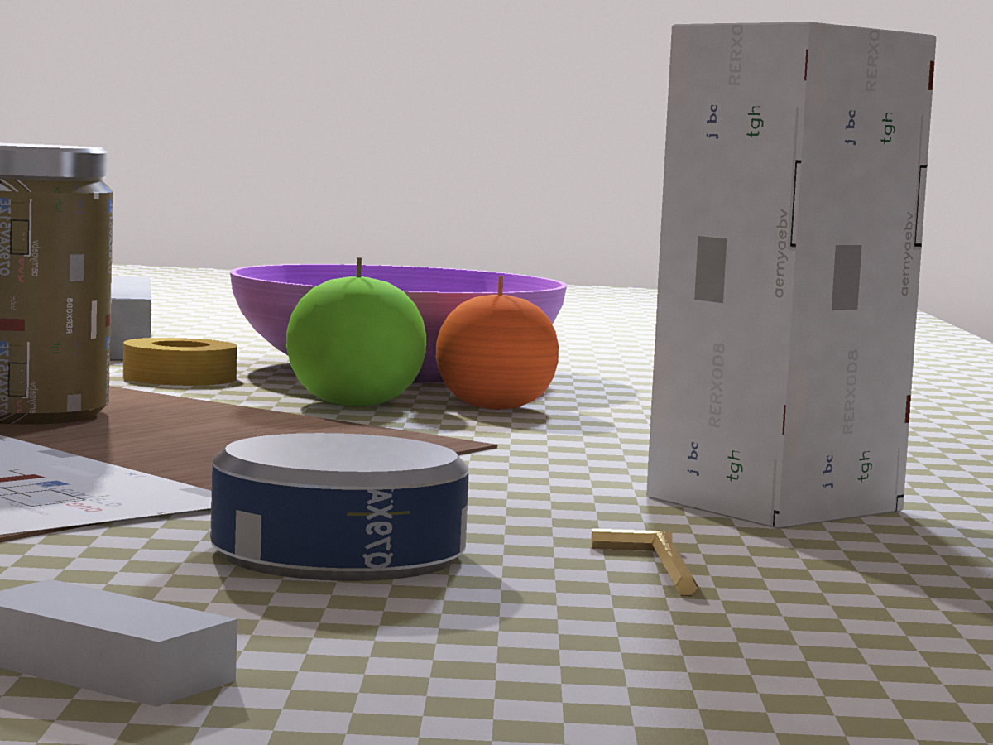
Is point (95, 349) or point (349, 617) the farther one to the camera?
point (95, 349)

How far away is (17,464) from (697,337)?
0.276 metres

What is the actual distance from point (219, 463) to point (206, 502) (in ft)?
0.301

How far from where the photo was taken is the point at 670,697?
507mm

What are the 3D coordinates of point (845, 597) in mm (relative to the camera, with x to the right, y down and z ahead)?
(112, 72, 629)

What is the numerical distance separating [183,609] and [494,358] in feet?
1.612

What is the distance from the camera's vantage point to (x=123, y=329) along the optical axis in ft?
3.781

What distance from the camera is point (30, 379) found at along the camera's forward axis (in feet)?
2.903

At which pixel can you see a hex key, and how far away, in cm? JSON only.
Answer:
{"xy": [649, 544], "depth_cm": 68.5}

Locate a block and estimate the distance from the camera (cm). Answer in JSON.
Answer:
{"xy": [115, 642], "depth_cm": 48.5}

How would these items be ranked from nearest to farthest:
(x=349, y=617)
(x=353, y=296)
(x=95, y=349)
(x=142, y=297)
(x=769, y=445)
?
(x=349, y=617) < (x=769, y=445) < (x=95, y=349) < (x=353, y=296) < (x=142, y=297)

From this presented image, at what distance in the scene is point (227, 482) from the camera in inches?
24.83

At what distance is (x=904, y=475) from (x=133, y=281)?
0.643 m

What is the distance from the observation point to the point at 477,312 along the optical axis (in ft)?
3.279

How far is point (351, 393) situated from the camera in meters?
0.986

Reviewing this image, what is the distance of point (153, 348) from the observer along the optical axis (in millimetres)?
1061

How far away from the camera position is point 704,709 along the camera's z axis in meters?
0.498

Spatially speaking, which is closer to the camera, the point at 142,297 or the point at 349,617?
the point at 349,617

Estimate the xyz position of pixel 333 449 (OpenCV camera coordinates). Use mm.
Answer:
(-55, 26, 658)
